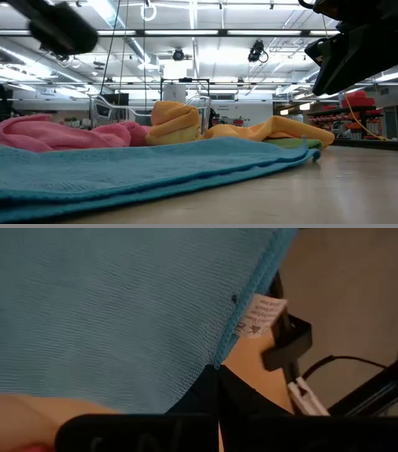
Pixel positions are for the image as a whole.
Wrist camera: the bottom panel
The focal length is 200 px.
The camera depth at the spot at <149, 319> is 12.7 cm.
In the depth comparison of the spot at <11, 425> and the spot at <31, 320>, the closer one is the spot at <31, 320>.
The photo places the spot at <139, 269> at a depth of 11.6 cm.
The distance of the spot at <22, 403> from the spot at <11, 425> is about 2.0 cm.
Along the camera's viewing axis, the spot at <22, 403> is 13.3 cm out.
